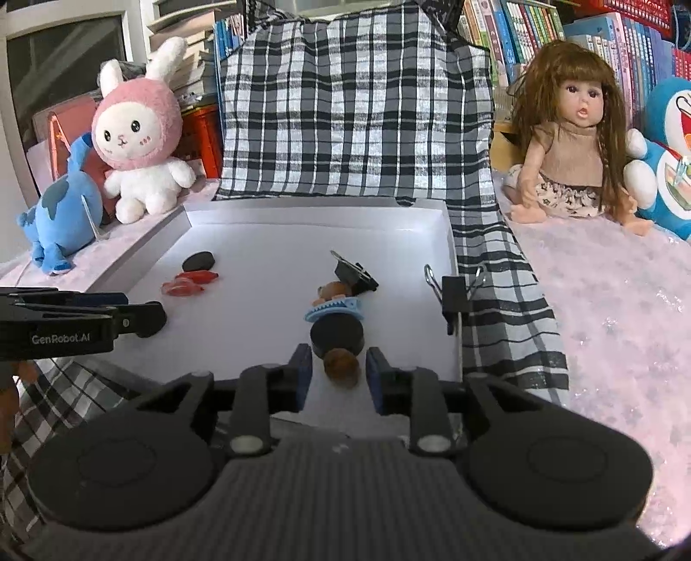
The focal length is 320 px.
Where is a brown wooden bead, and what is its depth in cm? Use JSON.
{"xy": [341, 367], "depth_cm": 17.1}
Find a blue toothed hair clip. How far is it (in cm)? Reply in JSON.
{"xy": [332, 307], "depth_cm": 20.6}
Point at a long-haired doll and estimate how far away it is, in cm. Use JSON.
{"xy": [569, 143], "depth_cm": 29.1}
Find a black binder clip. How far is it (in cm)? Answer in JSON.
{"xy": [354, 272], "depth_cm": 23.6}
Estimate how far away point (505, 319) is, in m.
0.198
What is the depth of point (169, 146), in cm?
42.3
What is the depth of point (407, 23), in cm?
33.1
